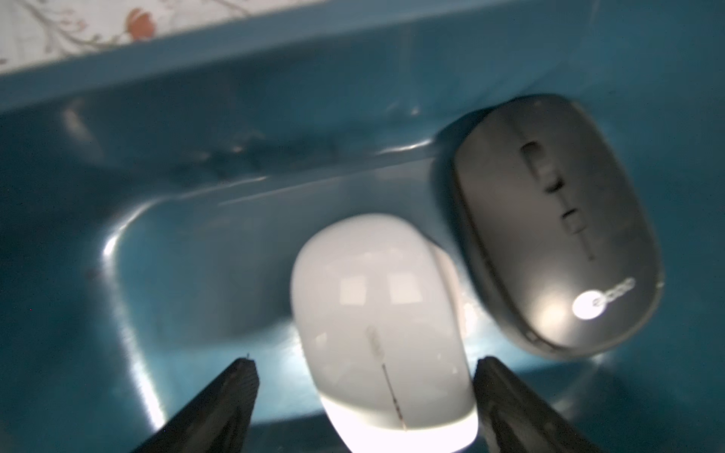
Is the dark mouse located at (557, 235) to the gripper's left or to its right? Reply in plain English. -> Right, that's it.
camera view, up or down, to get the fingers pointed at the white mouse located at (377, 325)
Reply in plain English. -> It has to go up to point at the white mouse located at (377, 325).
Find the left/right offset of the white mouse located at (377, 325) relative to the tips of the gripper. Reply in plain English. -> Best guess: 0.5 centimetres right.
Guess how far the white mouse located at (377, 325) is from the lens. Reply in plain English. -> Estimated at 8.2 centimetres.
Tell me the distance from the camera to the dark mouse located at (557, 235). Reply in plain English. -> About 8.5 centimetres.
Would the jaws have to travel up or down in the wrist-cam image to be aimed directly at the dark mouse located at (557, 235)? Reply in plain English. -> Shift up.
